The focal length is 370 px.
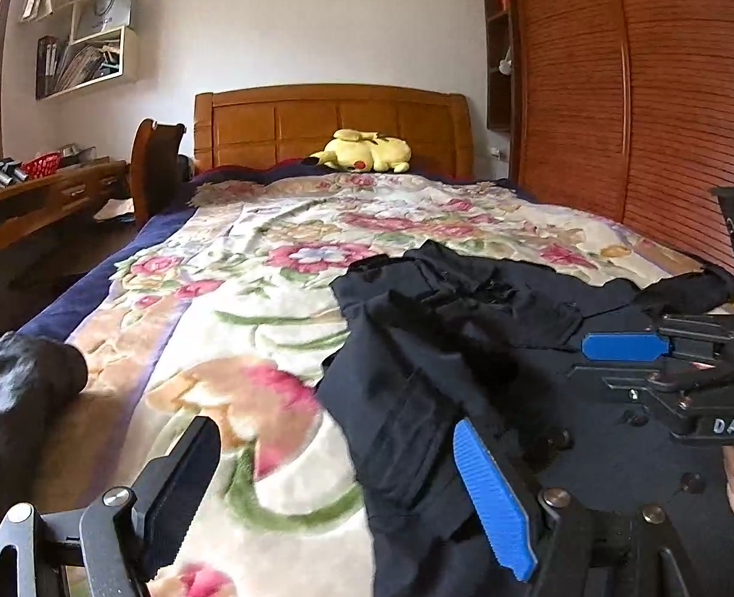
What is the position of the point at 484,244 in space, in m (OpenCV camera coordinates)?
(0.245, -0.115, 0.742)

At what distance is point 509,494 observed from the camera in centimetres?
7.6

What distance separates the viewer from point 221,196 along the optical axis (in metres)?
1.232

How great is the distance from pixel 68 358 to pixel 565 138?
1.569 m

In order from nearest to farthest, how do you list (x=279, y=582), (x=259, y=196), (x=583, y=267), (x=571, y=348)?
(x=279, y=582) → (x=571, y=348) → (x=583, y=267) → (x=259, y=196)

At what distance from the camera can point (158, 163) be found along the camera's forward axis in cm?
102.8

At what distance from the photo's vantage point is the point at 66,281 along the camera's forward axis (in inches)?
32.18

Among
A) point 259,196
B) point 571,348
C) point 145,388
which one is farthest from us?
point 259,196

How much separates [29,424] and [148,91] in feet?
6.164

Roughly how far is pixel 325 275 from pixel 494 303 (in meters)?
0.247

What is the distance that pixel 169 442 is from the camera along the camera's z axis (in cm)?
23.2

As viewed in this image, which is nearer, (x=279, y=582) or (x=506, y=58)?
(x=279, y=582)

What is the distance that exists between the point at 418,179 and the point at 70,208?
1379mm

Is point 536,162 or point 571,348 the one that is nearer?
point 571,348

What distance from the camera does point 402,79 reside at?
164.2 centimetres

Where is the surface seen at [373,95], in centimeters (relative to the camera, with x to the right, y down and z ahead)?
(5.1, -98.1, 160.0)

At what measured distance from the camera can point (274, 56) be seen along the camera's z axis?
1488 millimetres

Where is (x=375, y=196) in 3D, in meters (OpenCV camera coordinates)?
(0.032, -0.361, 1.279)

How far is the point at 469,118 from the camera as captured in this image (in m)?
1.723

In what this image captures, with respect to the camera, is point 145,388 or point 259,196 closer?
point 145,388

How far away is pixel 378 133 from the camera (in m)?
1.643

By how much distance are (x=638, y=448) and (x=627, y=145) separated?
44.16 inches

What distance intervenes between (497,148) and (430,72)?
0.546m
